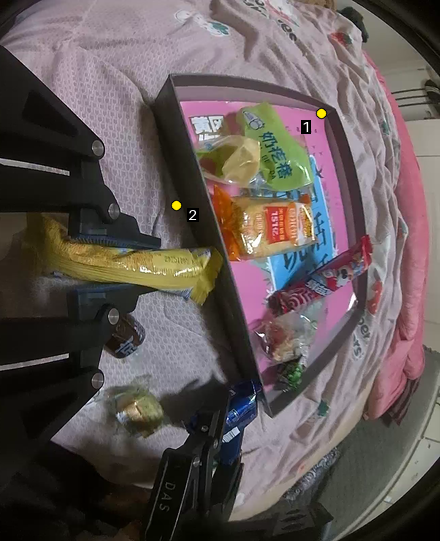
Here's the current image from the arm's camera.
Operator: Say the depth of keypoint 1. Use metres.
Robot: 0.18
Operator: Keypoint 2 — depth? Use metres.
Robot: 0.13
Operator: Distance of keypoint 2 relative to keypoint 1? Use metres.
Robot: 0.23
